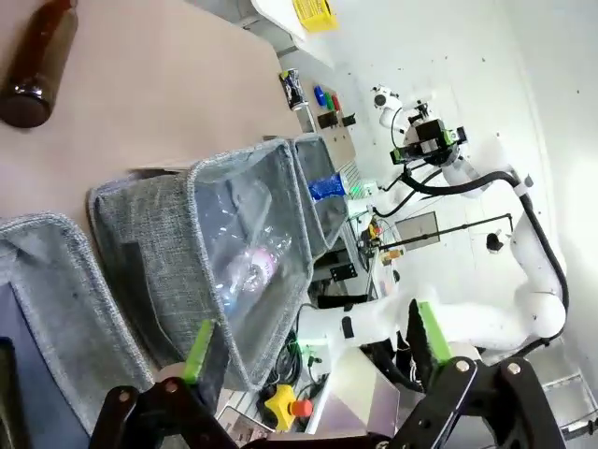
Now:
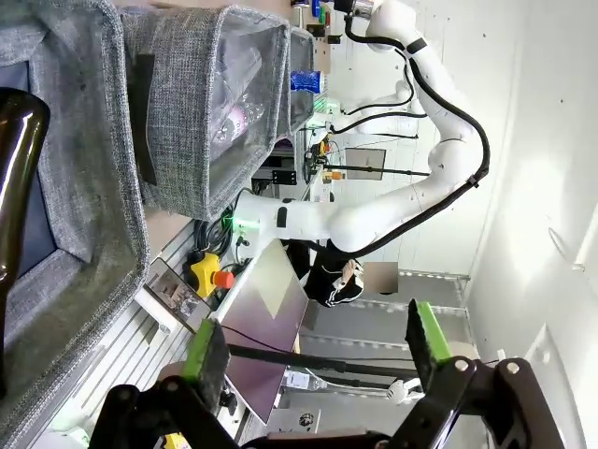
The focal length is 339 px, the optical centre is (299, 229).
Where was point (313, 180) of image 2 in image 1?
[373, 265]
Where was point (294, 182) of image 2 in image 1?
[355, 274]
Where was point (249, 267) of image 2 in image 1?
[328, 383]
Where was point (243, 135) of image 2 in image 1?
[277, 271]
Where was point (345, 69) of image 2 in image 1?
[370, 145]
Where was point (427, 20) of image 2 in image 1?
[427, 67]
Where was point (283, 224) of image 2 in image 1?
[351, 335]
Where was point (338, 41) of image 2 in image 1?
[353, 121]
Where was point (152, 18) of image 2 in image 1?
[126, 197]
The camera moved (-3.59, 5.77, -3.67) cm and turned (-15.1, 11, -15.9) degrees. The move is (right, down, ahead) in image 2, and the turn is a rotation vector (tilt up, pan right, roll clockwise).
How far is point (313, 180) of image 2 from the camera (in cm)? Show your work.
Same point in image 1: (373, 265)
Lens distortion: small
Without the rotation = (373, 265) rotated by (15.1, -11, 15.9) degrees = (307, 186)
Disparity in x = 307 - 313 = -6 px, too small to triangulate
Depth by eye: about 215.3 cm
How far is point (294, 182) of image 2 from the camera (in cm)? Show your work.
Same point in image 1: (355, 274)
Lens distortion: small
Without the rotation = (355, 274) rotated by (15.1, -11, 15.9) degrees = (288, 189)
Disparity in y = 189 - 182 = 7 px, too small to triangulate
Depth by eye: about 201.6 cm
